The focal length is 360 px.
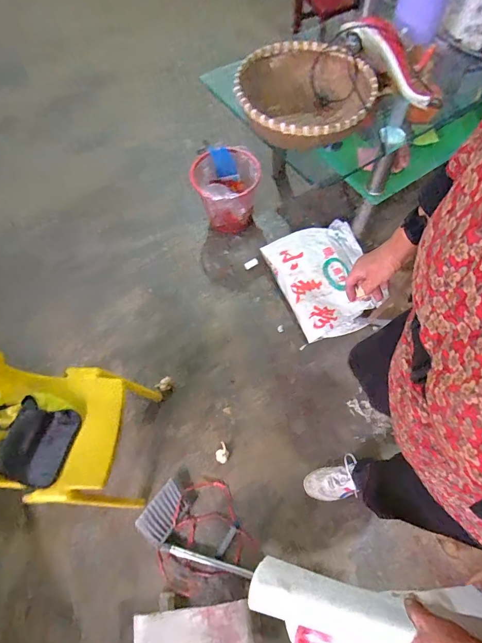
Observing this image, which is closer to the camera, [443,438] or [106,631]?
[443,438]

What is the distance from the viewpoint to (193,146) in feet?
6.058

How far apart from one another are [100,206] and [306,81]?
3.120 feet

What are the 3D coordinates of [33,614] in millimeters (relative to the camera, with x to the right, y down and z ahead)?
(-532, 760, 916)

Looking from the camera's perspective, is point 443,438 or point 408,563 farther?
point 408,563

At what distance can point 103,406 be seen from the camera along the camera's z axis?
91.7cm

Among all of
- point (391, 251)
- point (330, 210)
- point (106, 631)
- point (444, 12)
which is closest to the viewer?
point (391, 251)

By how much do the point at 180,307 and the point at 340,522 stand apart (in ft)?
2.967

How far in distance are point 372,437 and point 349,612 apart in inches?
28.15

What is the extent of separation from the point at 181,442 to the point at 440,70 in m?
1.518

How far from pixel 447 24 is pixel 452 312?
144.3 cm

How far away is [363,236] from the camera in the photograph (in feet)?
4.814

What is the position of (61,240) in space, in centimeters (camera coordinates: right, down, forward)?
(-72.5, -31.9, 157.1)

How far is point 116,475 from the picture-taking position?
1.073 metres

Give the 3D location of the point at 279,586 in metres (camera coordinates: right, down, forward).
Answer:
(0.053, 0.357, 0.459)

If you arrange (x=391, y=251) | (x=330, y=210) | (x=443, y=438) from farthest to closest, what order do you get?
(x=330, y=210) → (x=391, y=251) → (x=443, y=438)

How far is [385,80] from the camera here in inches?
45.10

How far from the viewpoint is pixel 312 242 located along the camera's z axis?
1358 mm

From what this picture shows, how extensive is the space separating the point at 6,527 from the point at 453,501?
3.949 ft

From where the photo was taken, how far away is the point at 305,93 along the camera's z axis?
1139 millimetres

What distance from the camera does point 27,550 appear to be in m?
1.010

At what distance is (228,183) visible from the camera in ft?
5.004

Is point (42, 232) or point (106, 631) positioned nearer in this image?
point (106, 631)
